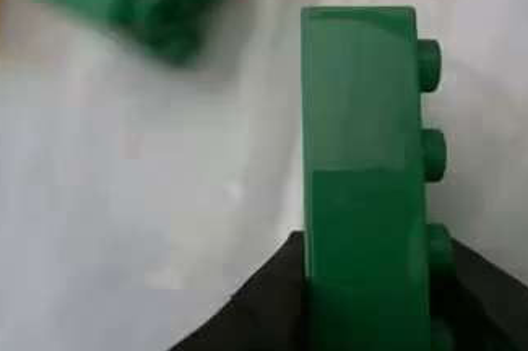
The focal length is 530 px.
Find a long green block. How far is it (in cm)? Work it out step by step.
Position in the image: (374, 156)
Endpoints: (306, 210), (425, 207)
Size in pixels = √((425 - 306)² + (210 - 207)²) = 119 px
Physical size ≈ 1.8 cm
Distance = focal length · physical size / size in pixels = 530 · 1.8 / 119 = 8.0 cm
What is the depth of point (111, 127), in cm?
13.3
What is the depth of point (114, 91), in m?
0.13
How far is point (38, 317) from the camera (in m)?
0.13
